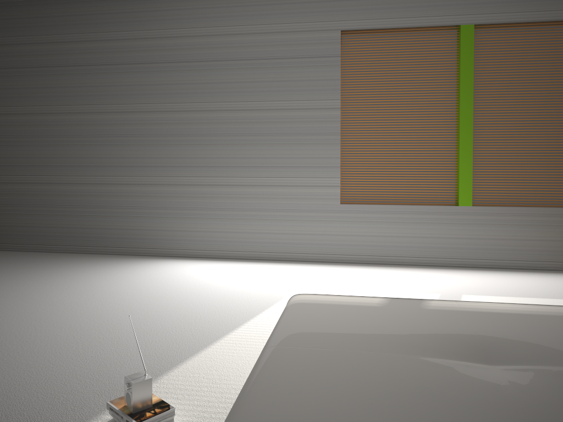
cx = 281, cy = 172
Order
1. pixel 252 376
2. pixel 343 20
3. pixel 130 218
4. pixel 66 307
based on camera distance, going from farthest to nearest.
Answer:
pixel 130 218, pixel 343 20, pixel 66 307, pixel 252 376

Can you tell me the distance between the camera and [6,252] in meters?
6.09

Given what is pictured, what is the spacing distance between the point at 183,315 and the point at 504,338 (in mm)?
2469

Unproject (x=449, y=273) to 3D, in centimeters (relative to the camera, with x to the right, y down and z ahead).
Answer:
(171, 104, 496)

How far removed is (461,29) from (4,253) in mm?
5994

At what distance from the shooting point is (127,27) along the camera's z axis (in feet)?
19.1

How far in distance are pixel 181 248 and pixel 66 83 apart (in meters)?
2.47

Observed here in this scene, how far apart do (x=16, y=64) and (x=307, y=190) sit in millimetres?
3966

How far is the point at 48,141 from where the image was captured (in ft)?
19.8

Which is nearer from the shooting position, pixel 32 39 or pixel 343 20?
pixel 343 20

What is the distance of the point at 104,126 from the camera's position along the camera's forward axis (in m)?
5.90

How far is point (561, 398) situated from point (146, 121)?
5.20m

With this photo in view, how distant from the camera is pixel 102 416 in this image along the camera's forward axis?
2235 millimetres

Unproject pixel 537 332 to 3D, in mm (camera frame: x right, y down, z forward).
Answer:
(984, 614, 1864)

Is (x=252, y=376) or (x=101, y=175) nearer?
(x=252, y=376)

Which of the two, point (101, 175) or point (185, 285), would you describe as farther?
point (101, 175)

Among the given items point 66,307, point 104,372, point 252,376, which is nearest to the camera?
point 252,376

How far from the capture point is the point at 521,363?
161 centimetres

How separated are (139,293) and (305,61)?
3.00 m

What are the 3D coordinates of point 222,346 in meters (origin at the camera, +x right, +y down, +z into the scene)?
(-0.37, 1.10, 3.05)

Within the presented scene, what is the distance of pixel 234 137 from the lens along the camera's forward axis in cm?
562

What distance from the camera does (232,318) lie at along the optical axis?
3593 millimetres

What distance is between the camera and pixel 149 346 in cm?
306
